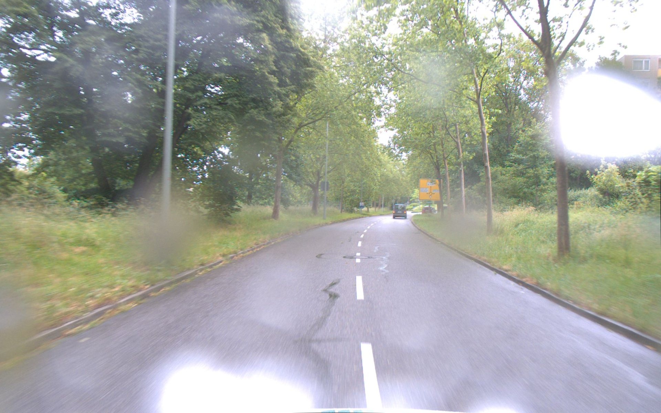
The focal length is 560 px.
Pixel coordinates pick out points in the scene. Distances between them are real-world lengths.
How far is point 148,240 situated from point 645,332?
41.0 feet

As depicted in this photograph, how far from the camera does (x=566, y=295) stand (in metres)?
9.78

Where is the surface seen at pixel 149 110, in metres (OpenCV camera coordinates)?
(-7.25, -3.42, 21.64)

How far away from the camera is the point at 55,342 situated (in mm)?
6087

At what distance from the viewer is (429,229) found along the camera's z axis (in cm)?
3266

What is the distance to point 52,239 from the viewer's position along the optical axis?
38.7 ft

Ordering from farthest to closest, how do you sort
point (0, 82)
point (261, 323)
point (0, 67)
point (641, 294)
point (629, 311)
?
point (0, 67), point (0, 82), point (641, 294), point (629, 311), point (261, 323)

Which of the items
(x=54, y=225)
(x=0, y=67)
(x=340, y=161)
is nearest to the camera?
(x=54, y=225)

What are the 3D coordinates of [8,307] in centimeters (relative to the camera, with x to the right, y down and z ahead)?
(-376, 115, 639)

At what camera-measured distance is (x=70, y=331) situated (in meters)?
6.49

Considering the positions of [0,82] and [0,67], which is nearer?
[0,82]

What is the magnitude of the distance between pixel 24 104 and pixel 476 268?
18667 mm

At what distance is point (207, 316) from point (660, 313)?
601 centimetres

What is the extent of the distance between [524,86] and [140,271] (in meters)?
41.0

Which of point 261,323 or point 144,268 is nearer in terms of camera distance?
point 261,323

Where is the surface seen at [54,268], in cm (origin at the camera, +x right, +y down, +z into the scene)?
(-510, 112, 1008)

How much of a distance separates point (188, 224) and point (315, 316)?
596 inches

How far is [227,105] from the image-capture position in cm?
2525

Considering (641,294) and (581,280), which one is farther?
(581,280)

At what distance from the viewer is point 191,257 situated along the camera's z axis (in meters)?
12.7

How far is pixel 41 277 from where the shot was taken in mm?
8743

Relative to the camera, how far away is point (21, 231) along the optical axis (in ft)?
40.9

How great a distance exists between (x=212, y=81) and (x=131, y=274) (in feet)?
43.0
